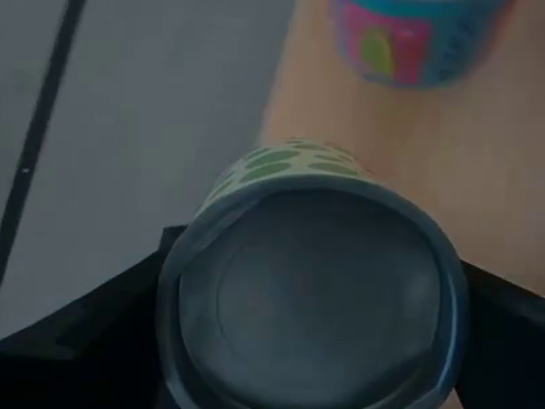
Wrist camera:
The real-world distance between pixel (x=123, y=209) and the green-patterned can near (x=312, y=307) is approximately 50 inches.
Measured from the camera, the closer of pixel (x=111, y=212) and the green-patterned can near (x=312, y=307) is the green-patterned can near (x=312, y=307).
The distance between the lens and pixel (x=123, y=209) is 50 inches.
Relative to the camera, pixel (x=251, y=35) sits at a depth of 48 inches.
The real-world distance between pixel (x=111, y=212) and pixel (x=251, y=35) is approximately 26 inches.
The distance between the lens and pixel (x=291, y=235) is 3 inches.
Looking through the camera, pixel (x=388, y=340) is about 3 inches away.
